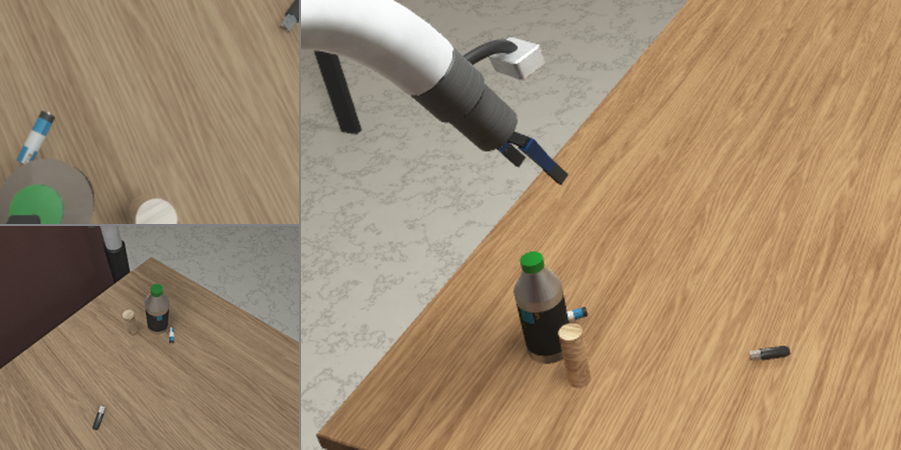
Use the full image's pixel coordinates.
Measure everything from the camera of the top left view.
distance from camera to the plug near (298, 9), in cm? Maybe 46.0 cm.
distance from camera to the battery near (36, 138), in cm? Maybe 41.1 cm.
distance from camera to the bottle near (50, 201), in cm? Maybe 26.4 cm.
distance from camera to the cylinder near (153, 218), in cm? Maybe 34.0 cm.
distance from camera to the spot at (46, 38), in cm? Maybe 43.9 cm.
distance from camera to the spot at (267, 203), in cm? Maybe 44.0 cm.
